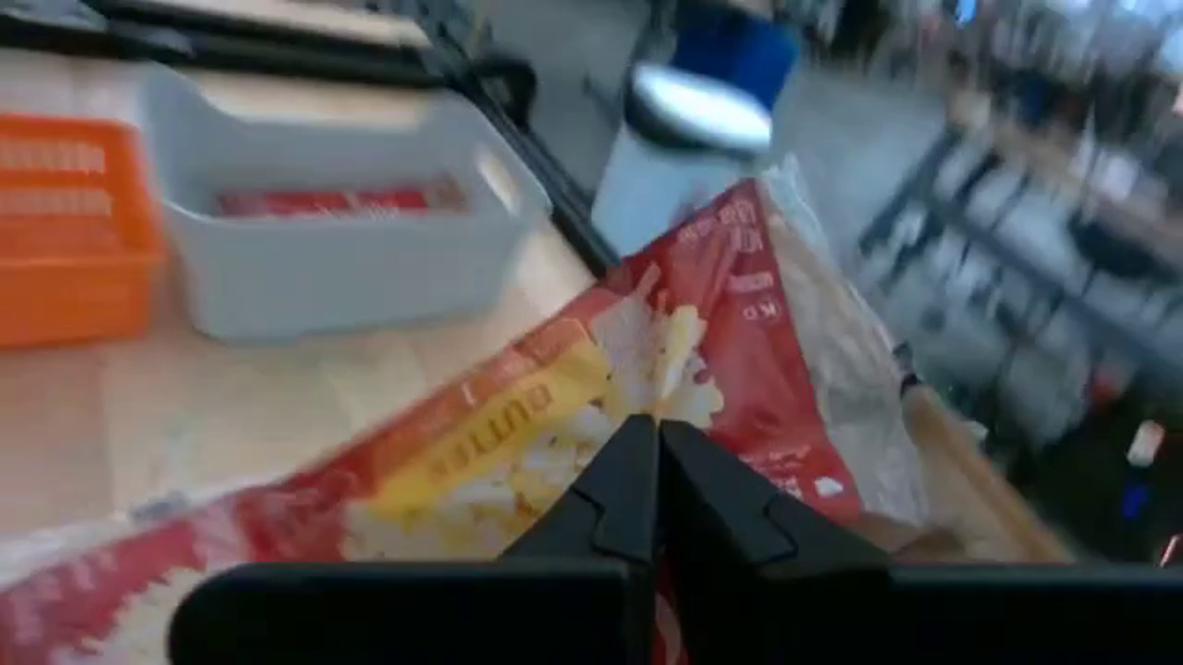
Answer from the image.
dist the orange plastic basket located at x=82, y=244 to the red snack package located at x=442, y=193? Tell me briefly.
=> Best guess: 21 cm.
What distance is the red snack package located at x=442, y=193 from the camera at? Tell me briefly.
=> Approximately 43 cm.
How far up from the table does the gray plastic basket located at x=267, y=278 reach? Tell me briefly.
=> I'd say 7 cm.
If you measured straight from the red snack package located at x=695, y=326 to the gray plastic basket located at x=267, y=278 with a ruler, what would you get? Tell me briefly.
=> It comes to 23 cm.
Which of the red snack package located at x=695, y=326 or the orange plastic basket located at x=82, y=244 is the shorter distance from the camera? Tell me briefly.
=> The nearer one is the red snack package.
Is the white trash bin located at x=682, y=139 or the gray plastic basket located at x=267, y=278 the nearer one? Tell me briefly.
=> Should be the gray plastic basket.
